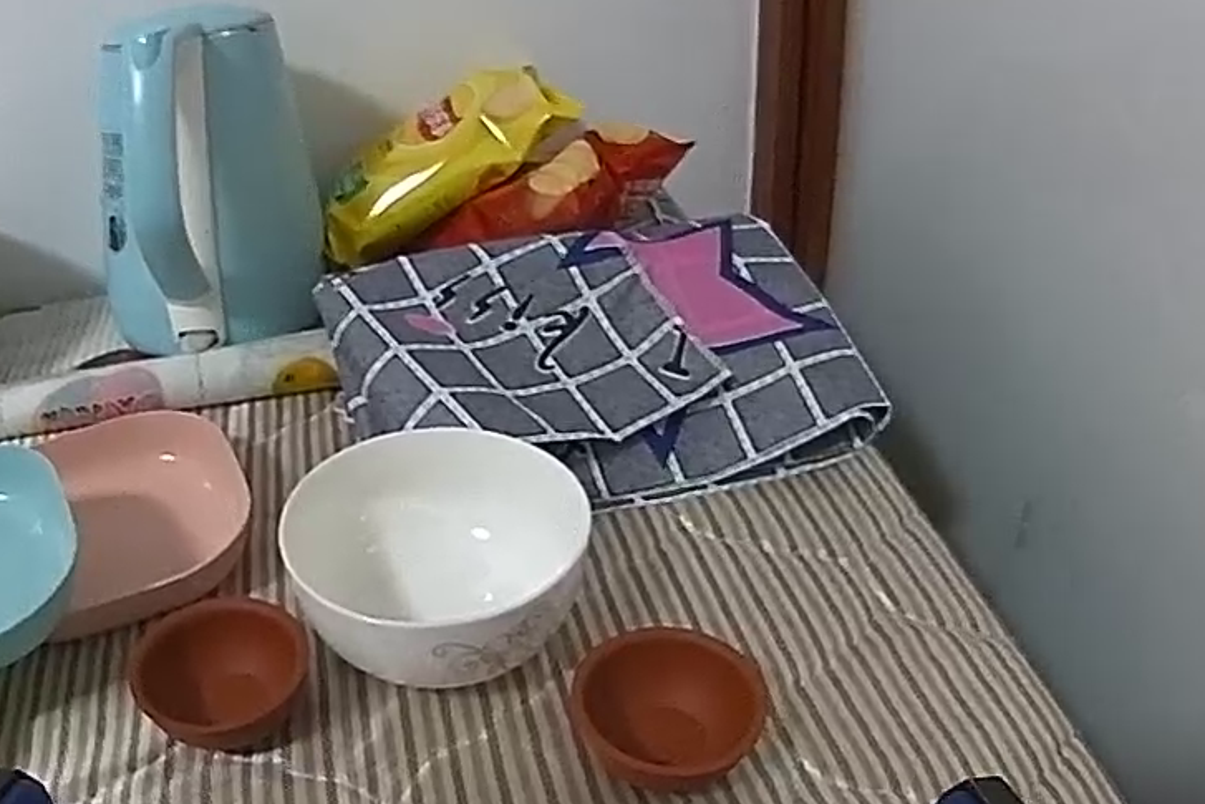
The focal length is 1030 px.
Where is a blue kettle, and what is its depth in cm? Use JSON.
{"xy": [209, 176], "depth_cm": 55.0}
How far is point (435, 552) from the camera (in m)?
0.443
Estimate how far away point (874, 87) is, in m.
0.653
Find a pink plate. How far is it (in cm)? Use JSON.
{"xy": [154, 483], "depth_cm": 52.0}
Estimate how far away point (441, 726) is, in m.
0.391
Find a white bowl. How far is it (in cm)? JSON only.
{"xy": [431, 549], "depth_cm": 44.3}
